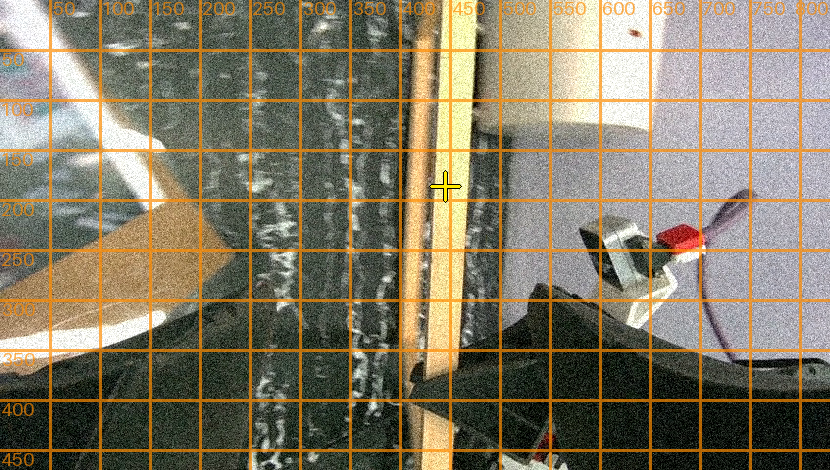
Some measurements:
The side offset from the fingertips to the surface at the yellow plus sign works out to 2.6 cm right.
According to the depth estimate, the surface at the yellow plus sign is 25.8 cm from the camera.
